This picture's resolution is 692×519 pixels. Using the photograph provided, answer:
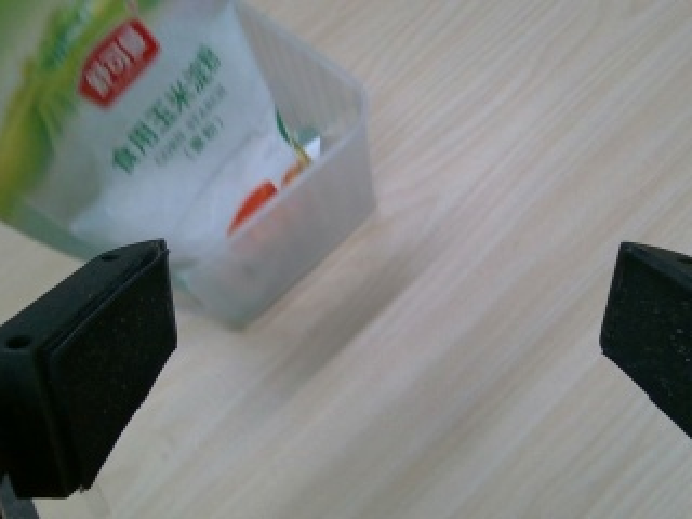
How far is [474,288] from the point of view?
268 mm

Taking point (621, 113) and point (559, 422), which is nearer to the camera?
point (559, 422)

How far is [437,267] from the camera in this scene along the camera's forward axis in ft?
0.92

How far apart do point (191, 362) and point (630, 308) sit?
25.6cm

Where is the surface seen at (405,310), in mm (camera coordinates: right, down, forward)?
(35, 30, 273)

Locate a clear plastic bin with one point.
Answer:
(323, 204)

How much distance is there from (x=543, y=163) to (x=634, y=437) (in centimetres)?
16.2

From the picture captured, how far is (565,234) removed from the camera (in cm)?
26.9

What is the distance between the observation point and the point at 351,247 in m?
0.30

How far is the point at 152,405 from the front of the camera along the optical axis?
0.28m

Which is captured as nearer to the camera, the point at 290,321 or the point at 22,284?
the point at 290,321

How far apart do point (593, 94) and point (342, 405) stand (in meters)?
0.26

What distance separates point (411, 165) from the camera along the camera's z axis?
1.025 ft

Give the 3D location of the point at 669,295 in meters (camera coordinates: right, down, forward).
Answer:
(0.055, 0.006, 0.078)

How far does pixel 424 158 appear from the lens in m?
0.31

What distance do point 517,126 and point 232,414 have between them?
0.834 feet

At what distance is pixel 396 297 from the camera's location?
277 mm

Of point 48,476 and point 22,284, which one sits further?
point 22,284
